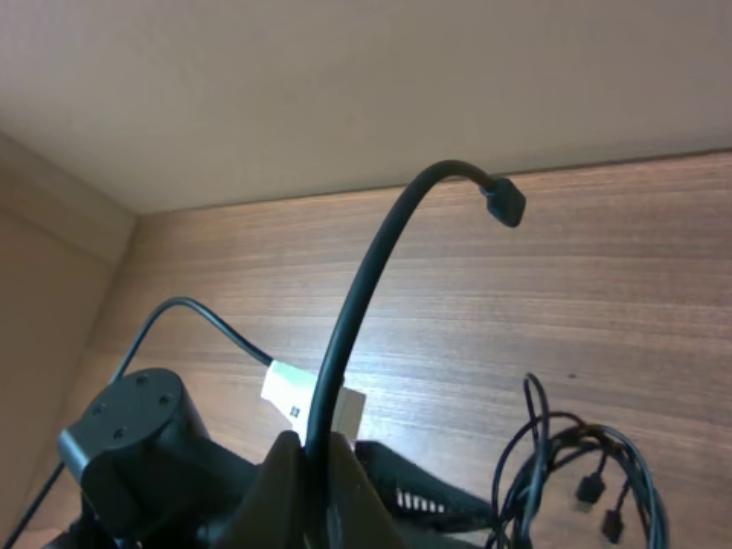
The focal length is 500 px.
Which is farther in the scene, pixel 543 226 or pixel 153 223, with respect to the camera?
pixel 153 223

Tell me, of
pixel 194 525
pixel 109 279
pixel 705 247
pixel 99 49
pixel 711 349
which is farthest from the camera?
pixel 109 279

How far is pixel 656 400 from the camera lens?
1.338 ft

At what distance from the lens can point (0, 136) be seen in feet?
2.384

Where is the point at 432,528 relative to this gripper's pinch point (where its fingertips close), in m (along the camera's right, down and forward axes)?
(0.047, 0.109, 0.191)

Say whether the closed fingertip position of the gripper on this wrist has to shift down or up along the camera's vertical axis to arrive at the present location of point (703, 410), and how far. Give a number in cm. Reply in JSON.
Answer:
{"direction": "down", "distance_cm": 6.6}

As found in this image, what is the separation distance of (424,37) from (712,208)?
281 millimetres

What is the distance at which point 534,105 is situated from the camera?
464 mm

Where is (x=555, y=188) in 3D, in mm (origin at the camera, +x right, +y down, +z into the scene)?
(190, -87, 521)

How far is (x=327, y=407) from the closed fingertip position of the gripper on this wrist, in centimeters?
0.9

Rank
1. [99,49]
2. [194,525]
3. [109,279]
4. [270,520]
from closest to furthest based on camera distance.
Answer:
[270,520] → [194,525] → [99,49] → [109,279]

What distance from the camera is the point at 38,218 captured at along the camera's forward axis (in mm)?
789

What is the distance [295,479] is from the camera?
73mm

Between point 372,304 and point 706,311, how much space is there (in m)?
0.306

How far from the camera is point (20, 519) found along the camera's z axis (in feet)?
2.512

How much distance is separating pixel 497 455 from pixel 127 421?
1.066 ft

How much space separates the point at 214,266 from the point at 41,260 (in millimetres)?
321

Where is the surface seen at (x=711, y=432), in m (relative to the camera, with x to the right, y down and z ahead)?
(0.249, 0.115, 0.384)

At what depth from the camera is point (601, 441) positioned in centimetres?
40.1

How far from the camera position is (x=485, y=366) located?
0.484m

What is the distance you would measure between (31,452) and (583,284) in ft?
2.862

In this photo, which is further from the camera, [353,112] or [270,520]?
[353,112]

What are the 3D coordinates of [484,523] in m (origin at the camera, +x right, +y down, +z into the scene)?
(0.063, 0.136, 0.276)

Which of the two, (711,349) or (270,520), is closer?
(270,520)

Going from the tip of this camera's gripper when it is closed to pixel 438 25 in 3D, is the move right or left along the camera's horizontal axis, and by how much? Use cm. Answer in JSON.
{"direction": "right", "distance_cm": 6.7}

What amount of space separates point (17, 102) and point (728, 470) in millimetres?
867

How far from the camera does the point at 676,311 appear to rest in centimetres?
42.7
